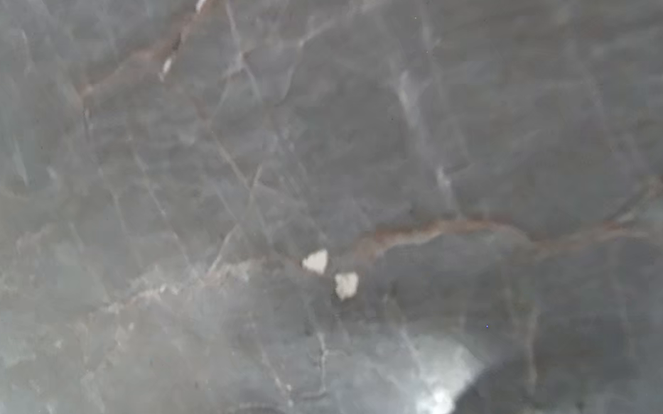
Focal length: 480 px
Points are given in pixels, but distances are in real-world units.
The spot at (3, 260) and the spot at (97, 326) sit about 41 millimeters from each other.
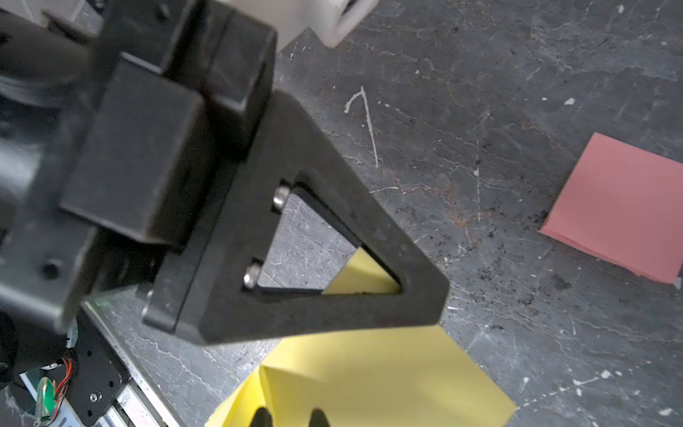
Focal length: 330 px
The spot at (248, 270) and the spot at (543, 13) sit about 314 millimeters from each other.
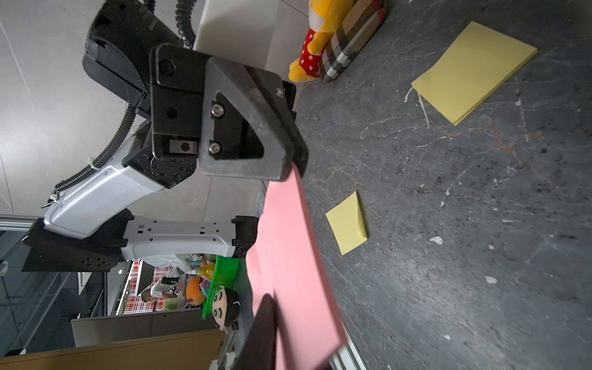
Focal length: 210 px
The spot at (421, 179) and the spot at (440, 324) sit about 150 millimeters from each other.
